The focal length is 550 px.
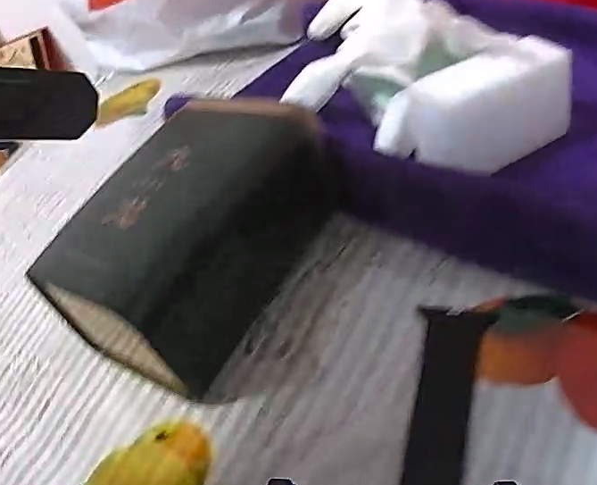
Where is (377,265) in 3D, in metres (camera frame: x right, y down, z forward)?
(0.034, 0.010, 0.238)

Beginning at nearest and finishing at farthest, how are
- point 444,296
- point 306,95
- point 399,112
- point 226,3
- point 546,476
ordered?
1. point 546,476
2. point 444,296
3. point 399,112
4. point 306,95
5. point 226,3

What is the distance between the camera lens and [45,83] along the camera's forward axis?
13.0cm

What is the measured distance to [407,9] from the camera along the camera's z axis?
11.21 inches

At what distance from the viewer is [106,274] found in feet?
0.619

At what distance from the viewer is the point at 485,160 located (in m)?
0.244

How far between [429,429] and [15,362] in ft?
0.724

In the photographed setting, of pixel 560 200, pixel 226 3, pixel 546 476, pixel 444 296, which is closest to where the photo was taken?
pixel 546 476

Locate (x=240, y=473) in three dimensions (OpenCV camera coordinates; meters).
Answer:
(-0.023, 0.083, 0.187)

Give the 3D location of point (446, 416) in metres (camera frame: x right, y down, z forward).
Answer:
(0.051, 0.060, 0.180)

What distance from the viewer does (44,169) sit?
41.7 cm

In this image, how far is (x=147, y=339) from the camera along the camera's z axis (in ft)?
0.597

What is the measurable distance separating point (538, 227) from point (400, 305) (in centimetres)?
6.4

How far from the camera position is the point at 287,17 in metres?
0.416

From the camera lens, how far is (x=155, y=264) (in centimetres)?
18.7

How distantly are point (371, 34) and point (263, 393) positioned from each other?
19.3 centimetres

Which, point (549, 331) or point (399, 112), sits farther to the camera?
point (399, 112)

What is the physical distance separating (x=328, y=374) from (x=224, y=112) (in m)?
0.126

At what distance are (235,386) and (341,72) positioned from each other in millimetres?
164

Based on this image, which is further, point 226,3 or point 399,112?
point 226,3

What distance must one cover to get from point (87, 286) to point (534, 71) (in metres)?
0.209

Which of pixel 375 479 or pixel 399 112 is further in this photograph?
pixel 399 112

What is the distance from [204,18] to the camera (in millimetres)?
410
